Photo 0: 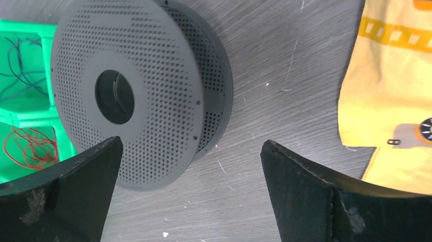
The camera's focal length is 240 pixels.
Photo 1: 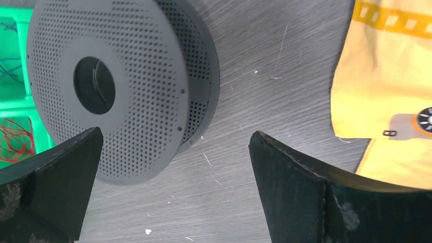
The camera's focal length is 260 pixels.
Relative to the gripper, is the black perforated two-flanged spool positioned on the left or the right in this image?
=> Left.
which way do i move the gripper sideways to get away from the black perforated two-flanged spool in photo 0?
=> Right.
